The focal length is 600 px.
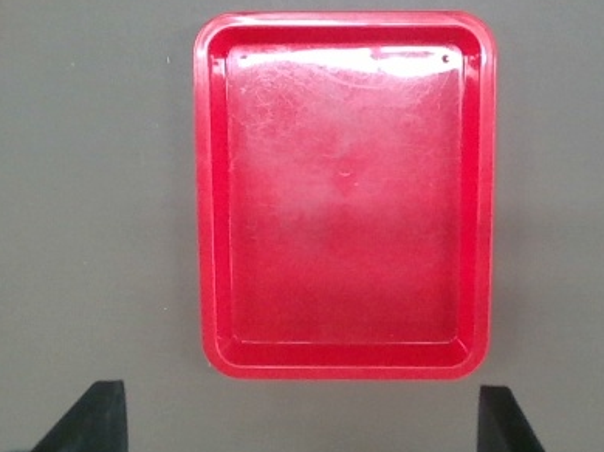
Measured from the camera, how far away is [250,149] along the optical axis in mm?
561

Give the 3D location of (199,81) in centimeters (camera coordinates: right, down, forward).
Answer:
(-9.0, -12.7, 52.5)

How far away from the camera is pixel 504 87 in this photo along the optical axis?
531mm

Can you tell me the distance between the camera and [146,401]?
620mm

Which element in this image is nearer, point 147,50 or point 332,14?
point 332,14

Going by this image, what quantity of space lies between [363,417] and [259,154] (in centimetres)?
27.8

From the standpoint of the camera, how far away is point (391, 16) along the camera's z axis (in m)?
0.51

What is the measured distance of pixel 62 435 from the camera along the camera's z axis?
0.13 meters

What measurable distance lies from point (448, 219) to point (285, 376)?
0.692ft

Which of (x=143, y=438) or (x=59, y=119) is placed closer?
(x=59, y=119)

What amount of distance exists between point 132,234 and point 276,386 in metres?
0.20

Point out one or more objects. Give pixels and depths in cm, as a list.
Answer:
- tray [344, 192]: 56.1 cm

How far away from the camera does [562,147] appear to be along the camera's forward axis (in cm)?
53.6

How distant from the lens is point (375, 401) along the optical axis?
1.965 feet

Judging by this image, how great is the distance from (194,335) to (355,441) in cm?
19.1

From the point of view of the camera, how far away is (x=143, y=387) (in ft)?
2.03

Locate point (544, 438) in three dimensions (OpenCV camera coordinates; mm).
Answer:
(240, 210, 590)
